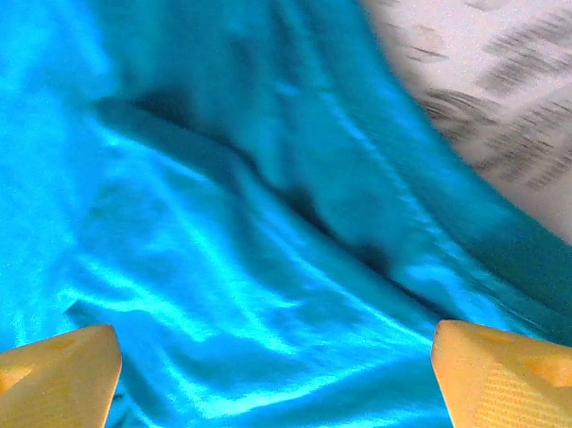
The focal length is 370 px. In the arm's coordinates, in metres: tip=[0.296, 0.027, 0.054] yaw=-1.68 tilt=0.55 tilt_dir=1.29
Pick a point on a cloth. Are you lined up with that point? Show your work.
Cloth: at (209, 175)
Spot straight below the gripper: (330, 276)
Error right in the image ≈ -0.045 m
Error up in the image ≈ 0.030 m
Image right, in the arm's axes = (cos(yaw), sin(yaw)) = (cos(-1.68), sin(-1.68)) = (-0.109, -0.994)
Image up, in the arm's axes = (-sin(yaw), cos(yaw)) = (0.994, -0.109)
Move = error right × image right + error up × image up = -0.045 × (-0.109, -0.994) + 0.030 × (0.994, -0.109) = (0.035, 0.041) m
Goal = tip + move = (0.296, 0.027) + (0.035, 0.041) = (0.331, 0.068) m
Length of the move = √(0.035² + 0.041²) = 0.054 m
Lined up (within 0.02 m)? 0.054 ≥ 0.02, so no
